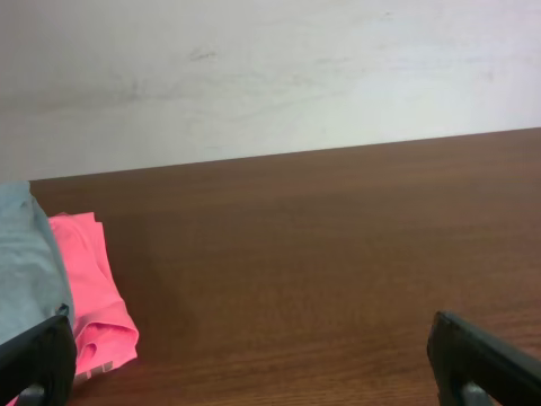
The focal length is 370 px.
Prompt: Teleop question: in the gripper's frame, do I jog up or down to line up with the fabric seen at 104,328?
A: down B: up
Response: A

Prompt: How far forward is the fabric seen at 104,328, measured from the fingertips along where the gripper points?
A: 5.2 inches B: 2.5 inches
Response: A

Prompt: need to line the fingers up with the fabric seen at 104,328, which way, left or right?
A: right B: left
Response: B

